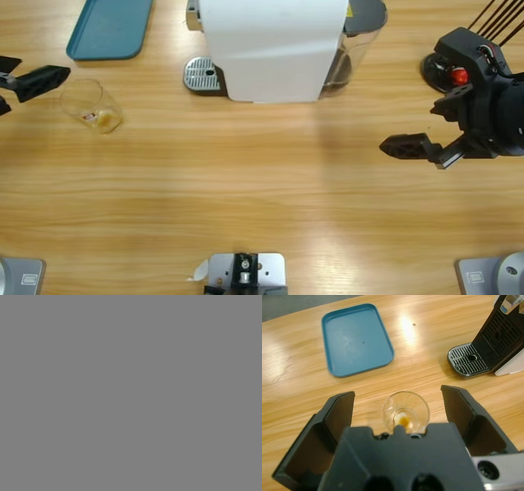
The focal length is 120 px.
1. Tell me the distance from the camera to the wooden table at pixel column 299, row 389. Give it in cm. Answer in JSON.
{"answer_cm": 29.3}
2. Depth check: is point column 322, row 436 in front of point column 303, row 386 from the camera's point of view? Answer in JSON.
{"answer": true}
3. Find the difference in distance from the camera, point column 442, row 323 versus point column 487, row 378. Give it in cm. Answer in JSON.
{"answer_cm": 6.4}
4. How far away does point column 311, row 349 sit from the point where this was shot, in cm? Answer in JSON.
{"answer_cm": 33.3}
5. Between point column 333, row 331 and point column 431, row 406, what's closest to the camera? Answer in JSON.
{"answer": "point column 431, row 406"}
